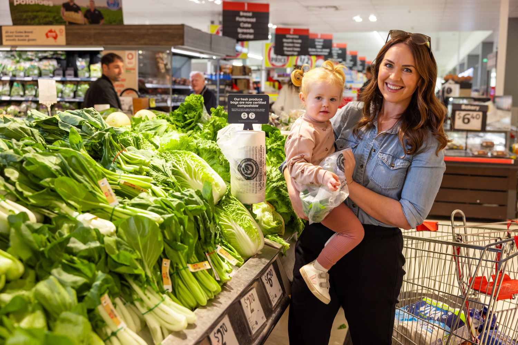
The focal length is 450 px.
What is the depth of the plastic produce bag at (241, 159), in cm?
197.2
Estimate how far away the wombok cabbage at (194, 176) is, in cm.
190.1
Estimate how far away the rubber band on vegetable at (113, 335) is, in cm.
103.4
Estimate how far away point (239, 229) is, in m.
1.853
